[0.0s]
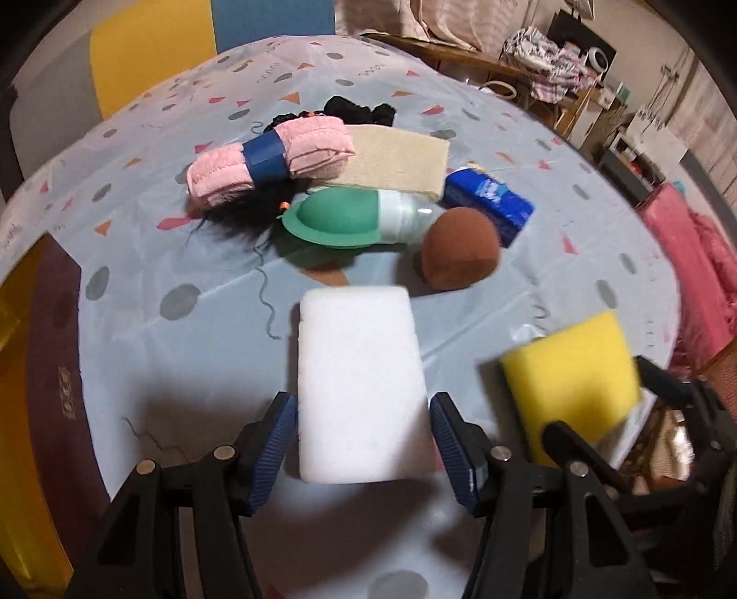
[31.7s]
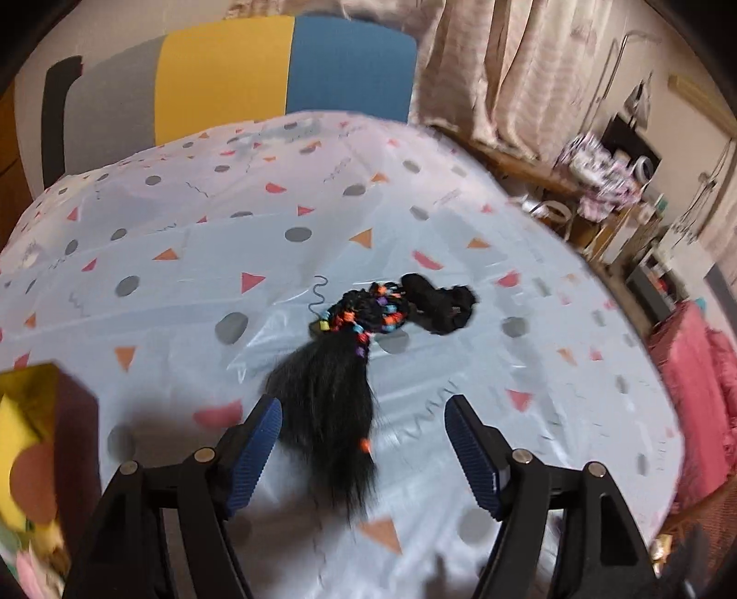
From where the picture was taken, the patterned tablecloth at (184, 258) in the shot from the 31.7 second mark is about 25.1 cm away.
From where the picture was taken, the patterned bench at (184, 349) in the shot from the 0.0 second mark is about 13.7 cm away.
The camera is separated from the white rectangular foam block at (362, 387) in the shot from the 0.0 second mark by 12.1 cm.
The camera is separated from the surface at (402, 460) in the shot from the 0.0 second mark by 10.7 cm.
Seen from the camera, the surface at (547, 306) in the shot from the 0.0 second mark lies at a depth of 17.3 cm.
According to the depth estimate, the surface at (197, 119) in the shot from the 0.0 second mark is 26.9 cm from the camera.
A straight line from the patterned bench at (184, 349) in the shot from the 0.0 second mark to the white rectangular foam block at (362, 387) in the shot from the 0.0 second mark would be 10.3 cm long.
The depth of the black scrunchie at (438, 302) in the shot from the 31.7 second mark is 23.4 cm.
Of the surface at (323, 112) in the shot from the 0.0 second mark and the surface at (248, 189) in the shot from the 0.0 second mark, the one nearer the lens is the surface at (248, 189) in the shot from the 0.0 second mark.
